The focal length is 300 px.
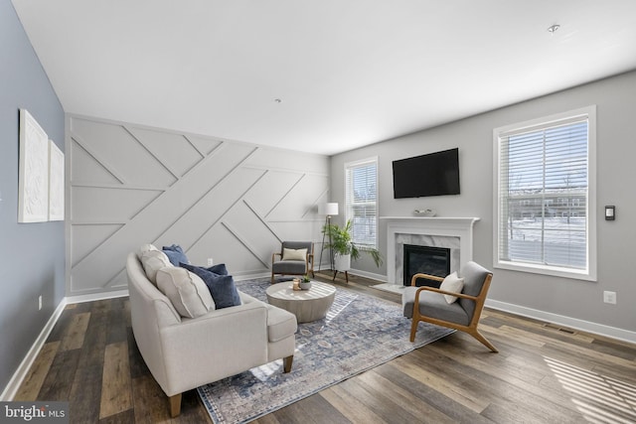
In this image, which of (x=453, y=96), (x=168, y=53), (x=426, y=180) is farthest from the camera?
(x=426, y=180)

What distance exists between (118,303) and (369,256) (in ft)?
13.6

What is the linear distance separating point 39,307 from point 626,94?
598 centimetres

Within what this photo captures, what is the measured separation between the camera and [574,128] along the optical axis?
3.31 m

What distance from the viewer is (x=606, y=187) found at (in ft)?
9.98

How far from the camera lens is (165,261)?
2484mm

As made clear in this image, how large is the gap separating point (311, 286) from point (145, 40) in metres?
2.95

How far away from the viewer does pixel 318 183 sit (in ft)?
21.5

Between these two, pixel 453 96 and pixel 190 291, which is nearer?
pixel 190 291

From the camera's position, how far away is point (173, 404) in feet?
5.82

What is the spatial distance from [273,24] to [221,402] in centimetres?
267

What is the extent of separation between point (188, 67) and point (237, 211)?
2.95 m

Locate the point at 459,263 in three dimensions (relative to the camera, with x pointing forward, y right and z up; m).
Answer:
(4.25, 2.04, -0.74)

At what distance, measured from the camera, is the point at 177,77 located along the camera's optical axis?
3.04 metres

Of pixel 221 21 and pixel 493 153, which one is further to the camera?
pixel 493 153

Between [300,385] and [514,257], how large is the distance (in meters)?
3.23

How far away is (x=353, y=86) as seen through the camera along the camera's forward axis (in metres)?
3.25

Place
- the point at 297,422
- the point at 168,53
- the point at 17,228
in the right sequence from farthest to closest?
the point at 168,53
the point at 17,228
the point at 297,422

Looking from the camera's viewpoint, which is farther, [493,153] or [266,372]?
[493,153]

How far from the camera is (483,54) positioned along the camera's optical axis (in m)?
2.58

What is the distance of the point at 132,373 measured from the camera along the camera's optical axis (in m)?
2.27

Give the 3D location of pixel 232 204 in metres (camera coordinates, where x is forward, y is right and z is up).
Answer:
(5.37, -1.56, 0.14)

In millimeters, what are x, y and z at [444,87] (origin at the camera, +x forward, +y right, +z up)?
(3248, 1392, 1364)
